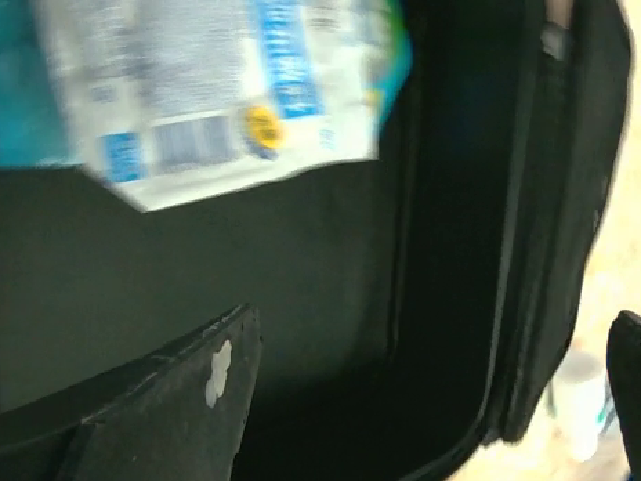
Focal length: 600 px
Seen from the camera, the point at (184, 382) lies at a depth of 4.3 inches.
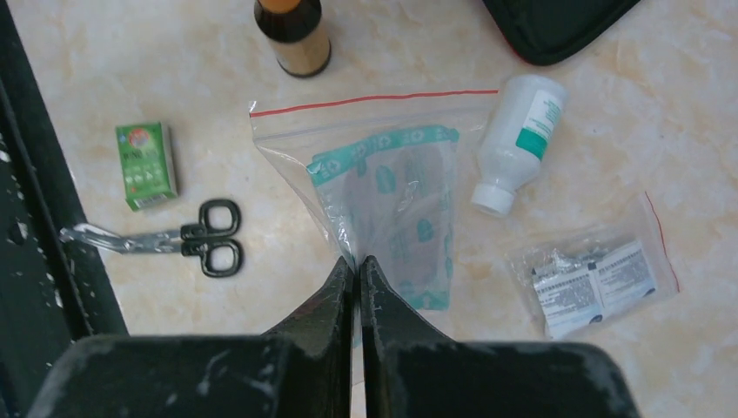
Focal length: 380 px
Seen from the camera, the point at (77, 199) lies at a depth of 12.1 inches.
